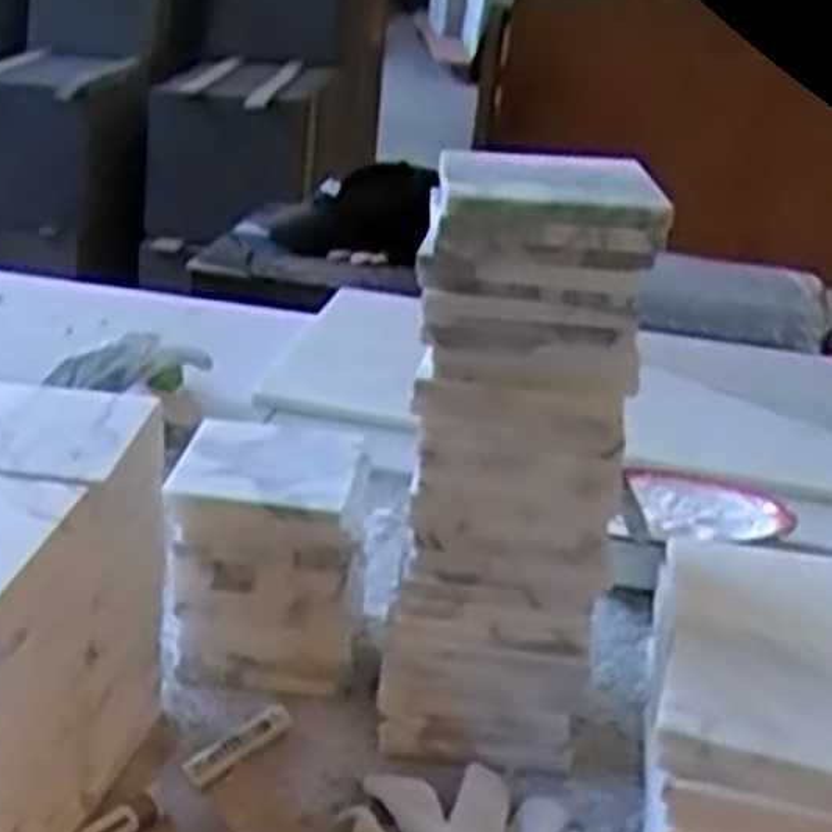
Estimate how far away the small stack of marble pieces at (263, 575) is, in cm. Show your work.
Edges: (263, 423), (263, 690)
Real span ≈ 15.8 cm
Span in the image = 690 - 423 = 267 px
Focal length ≈ 1250 px
Distance from the camera = focal length * real span / span in the image = 1250 * 15.8 / 267 = 74.0 cm
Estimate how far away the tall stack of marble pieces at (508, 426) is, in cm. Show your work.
Edges: (559, 156), (448, 759)
Real span ≈ 31.5 cm
Span in the image = sqrt((559 - 448)^2 + (759 - 156)^2) = 613 px
Distance from the camera = focal length * real span / span in the image = 1250 * 31.5 / 613 = 64.2 cm
